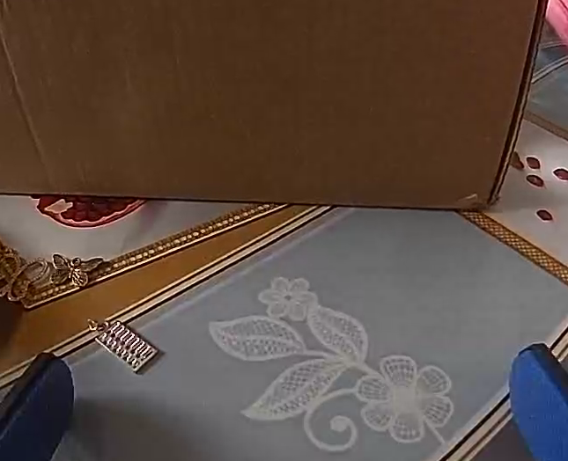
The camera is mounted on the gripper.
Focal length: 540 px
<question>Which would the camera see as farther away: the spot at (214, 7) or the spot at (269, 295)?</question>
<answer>spot at (269, 295)</answer>
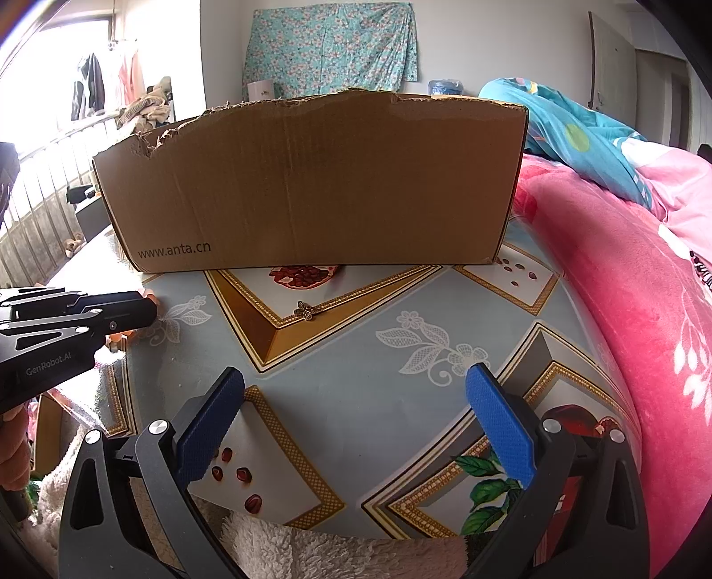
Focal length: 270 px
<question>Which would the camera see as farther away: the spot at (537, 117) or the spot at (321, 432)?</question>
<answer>spot at (537, 117)</answer>
